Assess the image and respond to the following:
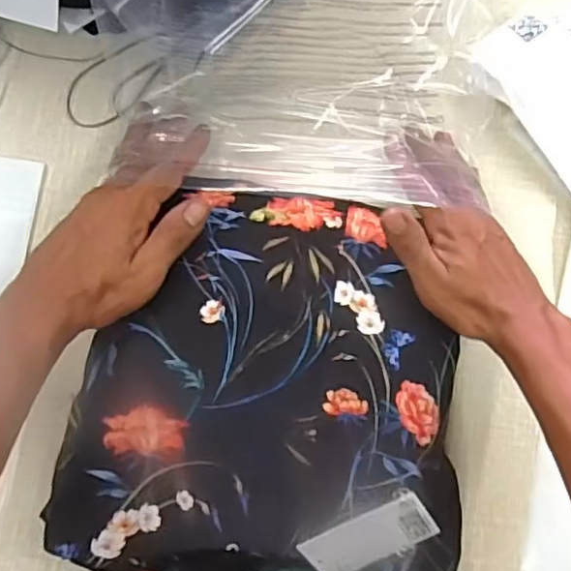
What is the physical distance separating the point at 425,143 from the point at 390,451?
0.722 ft

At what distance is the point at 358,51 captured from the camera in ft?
1.445

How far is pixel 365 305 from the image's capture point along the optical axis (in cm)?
40.4

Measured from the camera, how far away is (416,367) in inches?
15.80

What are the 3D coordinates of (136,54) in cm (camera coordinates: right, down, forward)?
(-11.3, -17.6, 46.3)

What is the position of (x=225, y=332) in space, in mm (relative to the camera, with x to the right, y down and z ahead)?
(-37, 30, 397)

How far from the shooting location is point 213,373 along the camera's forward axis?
0.395m

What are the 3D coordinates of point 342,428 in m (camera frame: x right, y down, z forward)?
(0.037, 0.092, 0.398)

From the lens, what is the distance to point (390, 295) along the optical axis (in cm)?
40.7

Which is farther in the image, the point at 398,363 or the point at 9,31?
the point at 9,31

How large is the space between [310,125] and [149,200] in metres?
0.147

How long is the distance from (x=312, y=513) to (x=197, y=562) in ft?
0.284

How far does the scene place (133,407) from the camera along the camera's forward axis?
1.304ft

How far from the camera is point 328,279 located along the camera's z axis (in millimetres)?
407

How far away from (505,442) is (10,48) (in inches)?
19.05

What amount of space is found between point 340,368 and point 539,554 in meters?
0.228

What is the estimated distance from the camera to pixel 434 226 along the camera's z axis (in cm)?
39.9

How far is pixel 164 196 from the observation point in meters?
0.400

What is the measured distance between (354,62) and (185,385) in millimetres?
262

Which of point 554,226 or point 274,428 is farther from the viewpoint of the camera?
point 554,226
